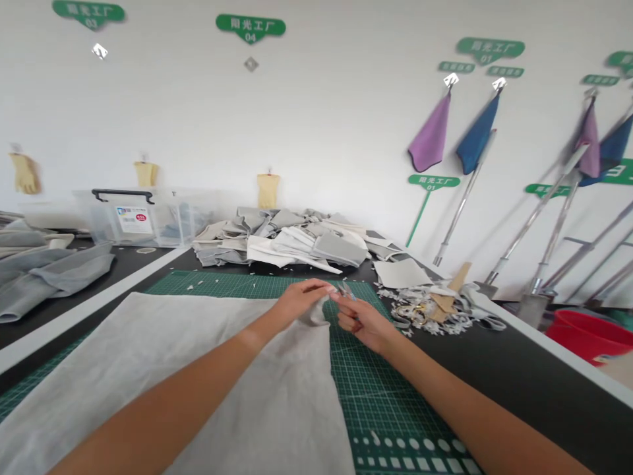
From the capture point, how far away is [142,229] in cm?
74.6

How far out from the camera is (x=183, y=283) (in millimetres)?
536

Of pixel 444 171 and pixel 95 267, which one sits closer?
pixel 95 267

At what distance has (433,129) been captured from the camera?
1.172 metres

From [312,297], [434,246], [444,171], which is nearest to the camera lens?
[312,297]

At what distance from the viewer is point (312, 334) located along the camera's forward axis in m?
0.379

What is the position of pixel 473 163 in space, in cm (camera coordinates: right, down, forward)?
(92.8, -59.2, 132.5)

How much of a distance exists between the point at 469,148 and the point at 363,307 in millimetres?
1455

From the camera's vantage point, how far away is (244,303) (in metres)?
0.480

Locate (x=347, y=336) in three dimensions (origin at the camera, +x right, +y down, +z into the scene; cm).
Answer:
(5.9, 26.7, 42.5)

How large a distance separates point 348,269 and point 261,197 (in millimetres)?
836

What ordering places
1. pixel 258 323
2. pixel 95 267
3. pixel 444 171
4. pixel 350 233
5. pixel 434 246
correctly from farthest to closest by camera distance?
pixel 434 246 > pixel 444 171 > pixel 350 233 > pixel 95 267 > pixel 258 323

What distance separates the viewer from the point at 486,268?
161.6 cm

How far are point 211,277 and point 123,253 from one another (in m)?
0.458

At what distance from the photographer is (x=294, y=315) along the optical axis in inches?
13.78

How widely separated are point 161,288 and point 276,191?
992mm

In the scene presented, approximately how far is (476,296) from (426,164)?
1040 millimetres

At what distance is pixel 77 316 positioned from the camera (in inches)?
14.43

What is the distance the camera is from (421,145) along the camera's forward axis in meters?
1.223

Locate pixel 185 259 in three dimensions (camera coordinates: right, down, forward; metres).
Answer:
(-0.485, 0.107, 0.698)

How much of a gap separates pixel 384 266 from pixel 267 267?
0.446m

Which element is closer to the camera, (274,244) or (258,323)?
(258,323)

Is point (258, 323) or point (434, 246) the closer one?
point (258, 323)
